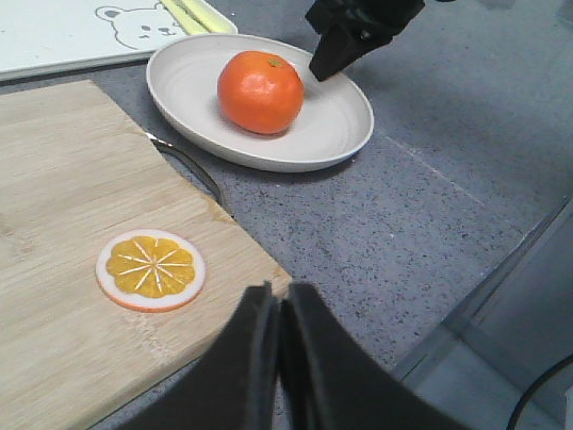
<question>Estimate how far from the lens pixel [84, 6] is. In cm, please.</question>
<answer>Approximately 52.1 cm</answer>
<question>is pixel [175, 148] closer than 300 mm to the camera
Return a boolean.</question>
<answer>False</answer>
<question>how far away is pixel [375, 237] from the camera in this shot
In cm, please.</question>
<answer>Approximately 38.1 cm</answer>
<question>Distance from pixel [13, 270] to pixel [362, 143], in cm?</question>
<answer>Approximately 26.8 cm</answer>
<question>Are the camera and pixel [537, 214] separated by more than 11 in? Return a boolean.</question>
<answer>True</answer>
